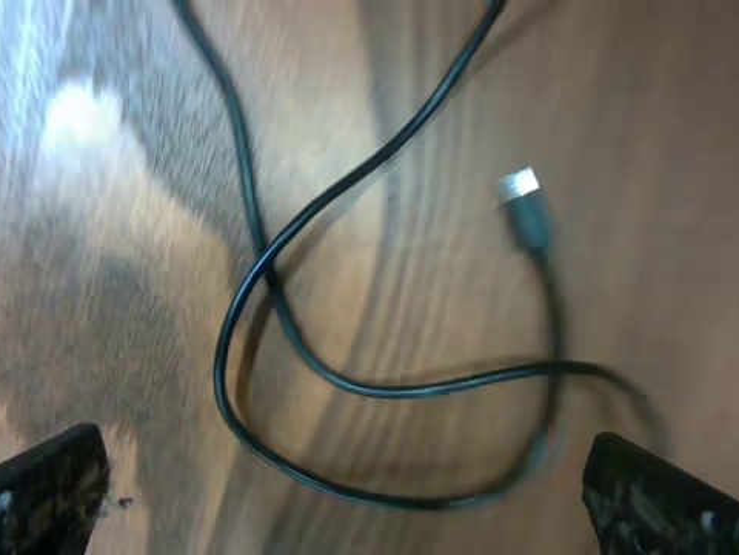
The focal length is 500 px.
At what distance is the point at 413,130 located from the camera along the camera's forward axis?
0.488ft

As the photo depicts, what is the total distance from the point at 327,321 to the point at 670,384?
11.8cm

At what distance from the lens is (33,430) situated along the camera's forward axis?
0.14 metres

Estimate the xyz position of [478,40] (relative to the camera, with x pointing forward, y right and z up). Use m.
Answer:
(0.149, 0.032, 0.070)

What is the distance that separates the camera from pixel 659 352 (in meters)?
0.17

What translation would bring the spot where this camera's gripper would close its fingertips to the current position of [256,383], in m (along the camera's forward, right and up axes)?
(0.054, -0.030, 0.002)

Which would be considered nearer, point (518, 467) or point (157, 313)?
point (157, 313)

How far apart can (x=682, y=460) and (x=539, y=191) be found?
0.11m

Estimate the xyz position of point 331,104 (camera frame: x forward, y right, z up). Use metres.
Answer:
(0.145, -0.011, 0.050)

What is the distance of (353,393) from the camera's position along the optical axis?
0.506 ft

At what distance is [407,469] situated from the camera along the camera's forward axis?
0.521 feet

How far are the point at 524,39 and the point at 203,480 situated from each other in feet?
0.54

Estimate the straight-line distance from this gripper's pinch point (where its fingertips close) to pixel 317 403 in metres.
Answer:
0.06

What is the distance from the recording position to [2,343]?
5.42 inches

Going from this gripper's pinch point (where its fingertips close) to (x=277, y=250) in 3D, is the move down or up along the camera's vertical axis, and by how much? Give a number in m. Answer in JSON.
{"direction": "up", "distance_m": 0.042}

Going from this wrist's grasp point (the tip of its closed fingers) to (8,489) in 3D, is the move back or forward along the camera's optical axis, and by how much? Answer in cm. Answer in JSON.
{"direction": "back", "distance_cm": 2.8}

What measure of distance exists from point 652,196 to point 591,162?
2.4 cm

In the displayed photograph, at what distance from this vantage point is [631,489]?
0.08 meters

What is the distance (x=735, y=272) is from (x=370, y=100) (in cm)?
13.4

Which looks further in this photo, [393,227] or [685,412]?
[685,412]

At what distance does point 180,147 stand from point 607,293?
139 mm

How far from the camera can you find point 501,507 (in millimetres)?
165

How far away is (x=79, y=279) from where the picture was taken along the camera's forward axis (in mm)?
139

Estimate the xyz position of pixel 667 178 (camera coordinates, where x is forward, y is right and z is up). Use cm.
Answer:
(16.3, 9.6, 3.2)

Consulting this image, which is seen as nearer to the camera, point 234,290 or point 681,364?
point 234,290
